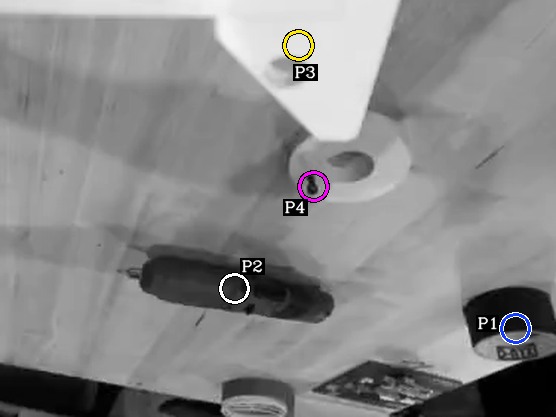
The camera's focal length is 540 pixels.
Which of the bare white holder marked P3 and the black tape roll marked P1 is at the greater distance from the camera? The black tape roll is the farther one.
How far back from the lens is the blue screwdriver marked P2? Depth: 55.2 cm.
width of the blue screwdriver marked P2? It measures about 4.4 cm.
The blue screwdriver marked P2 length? Around 21.1 cm, longest side.
